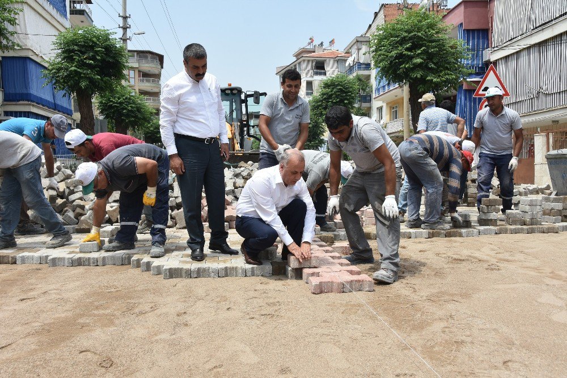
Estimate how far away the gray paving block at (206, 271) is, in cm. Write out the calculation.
Opposite edges: (190, 270), (218, 270)
Actual size ≈ 25.5 cm
Size in the image = 218 - 190 = 28 px
Focal length ≈ 440 px
Distance = focal length * actual size / size in the image = 440 * 25.5 / 28 = 400.7 cm
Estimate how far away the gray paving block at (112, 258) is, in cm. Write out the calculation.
Opposite edges: (97, 259), (122, 258)
Actual size ≈ 26.5 cm
Size in the image = sqrt((122 - 97)^2 + (259 - 258)^2) = 25 px
Distance = focal length * actual size / size in the image = 440 * 26.5 / 25 = 466.4 cm
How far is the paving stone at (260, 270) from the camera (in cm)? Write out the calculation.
Opposite edges: (245, 270), (272, 269)
Actual size ≈ 25.1 cm
Size in the image = sqrt((272 - 245)^2 + (270 - 269)^2) = 27 px
Distance = focal length * actual size / size in the image = 440 * 25.1 / 27 = 409.0 cm
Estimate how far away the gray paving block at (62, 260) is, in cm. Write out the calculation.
Opposite edges: (48, 265), (76, 254)
Actual size ≈ 31.8 cm
Size in the image = sqrt((76 - 48)^2 + (265 - 254)^2) = 30 px
Distance = focal length * actual size / size in the image = 440 * 31.8 / 30 = 466.4 cm
